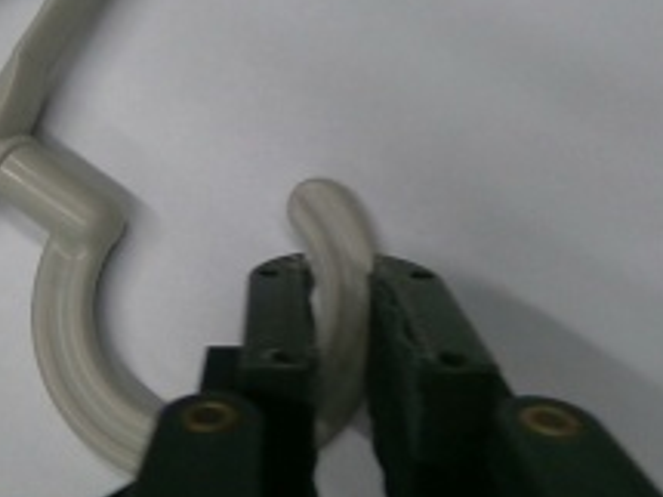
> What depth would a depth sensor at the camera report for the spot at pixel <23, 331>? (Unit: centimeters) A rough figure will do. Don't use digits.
twelve centimetres
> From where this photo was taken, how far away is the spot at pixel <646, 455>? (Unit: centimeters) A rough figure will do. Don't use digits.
eleven centimetres
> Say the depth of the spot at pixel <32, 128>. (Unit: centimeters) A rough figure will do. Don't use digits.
thirteen centimetres
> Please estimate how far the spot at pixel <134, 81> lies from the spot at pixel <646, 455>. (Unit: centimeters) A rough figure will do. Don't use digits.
eleven centimetres
